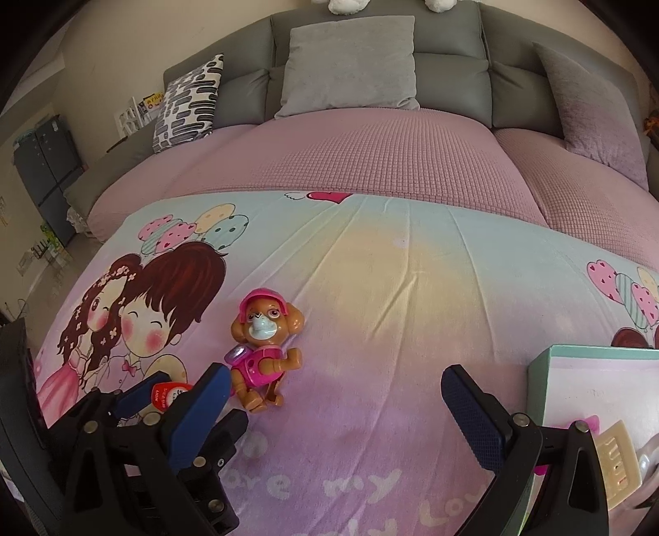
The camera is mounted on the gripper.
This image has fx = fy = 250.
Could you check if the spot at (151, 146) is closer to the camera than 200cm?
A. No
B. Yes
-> B. Yes
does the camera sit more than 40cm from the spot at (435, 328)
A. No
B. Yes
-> A. No
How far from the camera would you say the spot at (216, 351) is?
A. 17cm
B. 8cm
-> A. 17cm
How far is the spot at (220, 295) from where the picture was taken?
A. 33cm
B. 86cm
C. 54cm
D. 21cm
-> D. 21cm
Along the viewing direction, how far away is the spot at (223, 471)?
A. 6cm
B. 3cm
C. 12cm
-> C. 12cm
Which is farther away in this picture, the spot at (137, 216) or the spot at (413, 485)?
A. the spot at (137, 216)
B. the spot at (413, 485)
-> A. the spot at (137, 216)
